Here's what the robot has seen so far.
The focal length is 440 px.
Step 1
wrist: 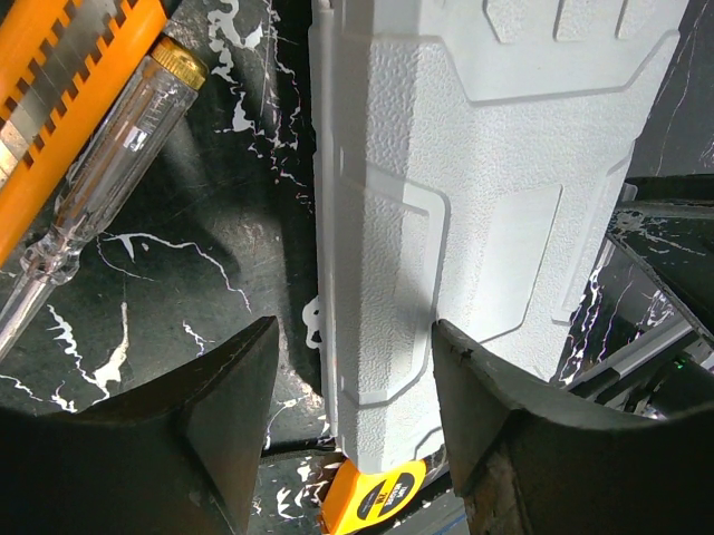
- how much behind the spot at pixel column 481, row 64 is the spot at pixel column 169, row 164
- The spot at pixel column 169, row 164 sits 2.3 cm further back.
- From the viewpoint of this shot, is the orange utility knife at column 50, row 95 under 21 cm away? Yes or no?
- yes
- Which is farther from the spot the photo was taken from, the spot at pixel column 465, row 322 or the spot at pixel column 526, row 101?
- The spot at pixel column 465, row 322 is deeper.
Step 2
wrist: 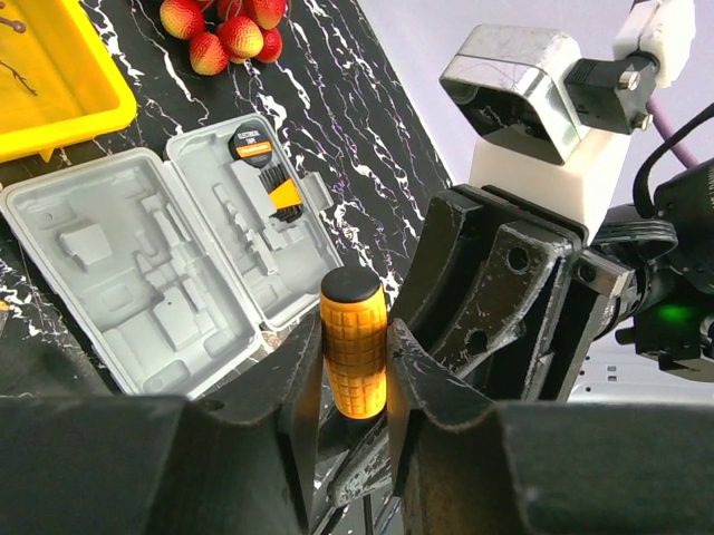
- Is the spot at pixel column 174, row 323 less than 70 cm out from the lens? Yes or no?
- yes
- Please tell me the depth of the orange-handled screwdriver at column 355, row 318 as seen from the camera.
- It's 12.9 cm away.
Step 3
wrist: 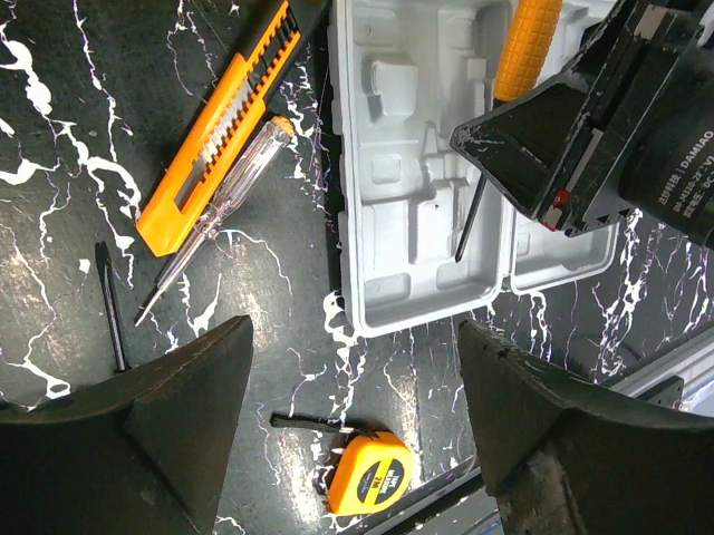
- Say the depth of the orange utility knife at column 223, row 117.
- I'd estimate 21.0 cm.
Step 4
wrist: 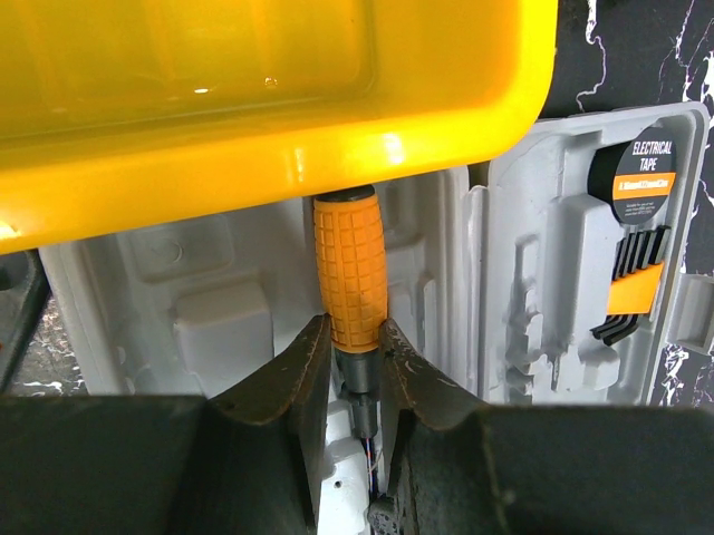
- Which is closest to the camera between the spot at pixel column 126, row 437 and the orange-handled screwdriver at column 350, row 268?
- I'd say the spot at pixel column 126, row 437.
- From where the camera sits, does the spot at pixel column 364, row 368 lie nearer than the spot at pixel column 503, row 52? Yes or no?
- no
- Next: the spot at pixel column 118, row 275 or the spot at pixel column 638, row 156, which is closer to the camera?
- the spot at pixel column 118, row 275
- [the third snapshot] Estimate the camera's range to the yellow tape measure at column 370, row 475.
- It's about 31.1 cm away.
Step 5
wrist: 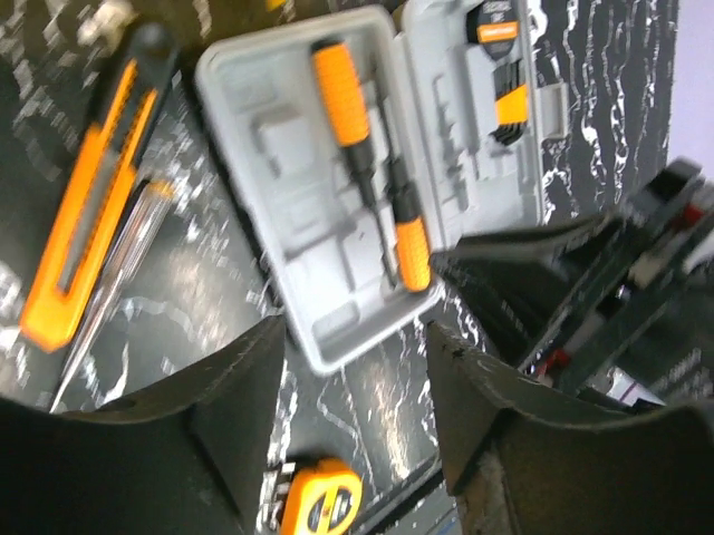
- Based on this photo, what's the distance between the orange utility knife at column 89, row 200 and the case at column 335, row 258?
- Close to 13.8 cm.
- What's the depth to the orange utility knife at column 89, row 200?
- I'd say 20.0 cm.
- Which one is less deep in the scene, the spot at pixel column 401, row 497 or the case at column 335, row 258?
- That would be the case at column 335, row 258.
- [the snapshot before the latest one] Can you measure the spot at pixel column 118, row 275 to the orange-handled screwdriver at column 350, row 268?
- The distance is about 6.9 cm.
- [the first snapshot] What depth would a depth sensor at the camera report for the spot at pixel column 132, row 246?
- Around 13.6 cm.
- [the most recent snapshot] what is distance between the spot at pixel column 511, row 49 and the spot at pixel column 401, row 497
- approx 39.2 cm
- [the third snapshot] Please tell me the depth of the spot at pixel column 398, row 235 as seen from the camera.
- Looks like 27.5 cm.
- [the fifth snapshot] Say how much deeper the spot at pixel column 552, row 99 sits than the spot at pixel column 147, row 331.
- 13.9 cm more distance.
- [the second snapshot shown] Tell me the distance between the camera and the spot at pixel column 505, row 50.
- 14.6 cm or so.
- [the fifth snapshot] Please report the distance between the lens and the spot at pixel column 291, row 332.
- The camera is 28.9 cm from the spot at pixel column 291, row 332.
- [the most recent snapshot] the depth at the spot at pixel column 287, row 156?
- Its depth is about 24.1 cm.
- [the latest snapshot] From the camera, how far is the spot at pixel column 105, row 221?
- The depth is 20.3 cm.
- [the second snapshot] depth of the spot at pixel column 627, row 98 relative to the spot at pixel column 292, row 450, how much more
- 6.2 cm behind.
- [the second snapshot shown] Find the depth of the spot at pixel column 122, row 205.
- Roughly 36.0 cm from the viewpoint.
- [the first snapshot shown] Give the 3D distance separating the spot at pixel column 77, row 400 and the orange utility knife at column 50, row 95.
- Around 10.6 cm.
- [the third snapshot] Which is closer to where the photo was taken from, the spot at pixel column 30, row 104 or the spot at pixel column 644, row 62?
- It looks like the spot at pixel column 644, row 62 is nearer.
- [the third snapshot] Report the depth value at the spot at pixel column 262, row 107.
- 21.6 cm.
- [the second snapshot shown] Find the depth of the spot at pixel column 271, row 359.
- The depth is 10.3 cm.
